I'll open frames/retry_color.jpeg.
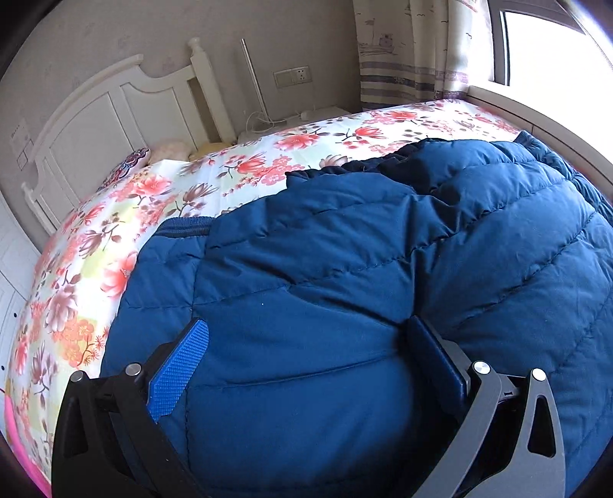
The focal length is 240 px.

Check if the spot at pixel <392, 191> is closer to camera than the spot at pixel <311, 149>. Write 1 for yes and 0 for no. 1
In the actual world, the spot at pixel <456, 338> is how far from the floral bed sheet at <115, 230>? Best guess: 41.2 cm.
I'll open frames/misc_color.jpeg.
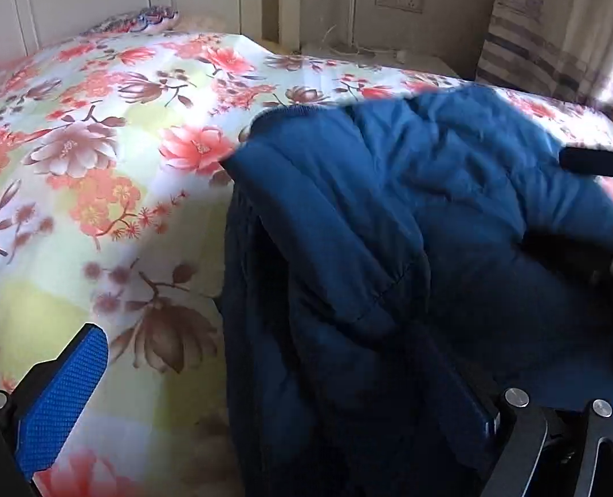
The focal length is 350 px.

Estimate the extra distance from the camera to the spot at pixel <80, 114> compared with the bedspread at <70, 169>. About 4.2 cm further away.
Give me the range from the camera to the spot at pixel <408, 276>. I'd say 11.4 cm.
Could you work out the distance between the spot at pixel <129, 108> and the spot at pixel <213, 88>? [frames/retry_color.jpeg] Roughly 43.9 cm in a straight line.
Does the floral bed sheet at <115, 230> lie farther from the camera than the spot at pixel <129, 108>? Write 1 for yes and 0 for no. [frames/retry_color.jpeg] 0
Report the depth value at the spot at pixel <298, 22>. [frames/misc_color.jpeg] It's about 100.4 cm away.
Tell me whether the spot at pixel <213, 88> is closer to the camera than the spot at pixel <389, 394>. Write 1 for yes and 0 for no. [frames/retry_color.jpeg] 0
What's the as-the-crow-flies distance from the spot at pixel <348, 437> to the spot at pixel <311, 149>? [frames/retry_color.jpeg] Best guess: 35.5 cm.
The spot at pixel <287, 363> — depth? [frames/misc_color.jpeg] 11.8 cm, roughly.
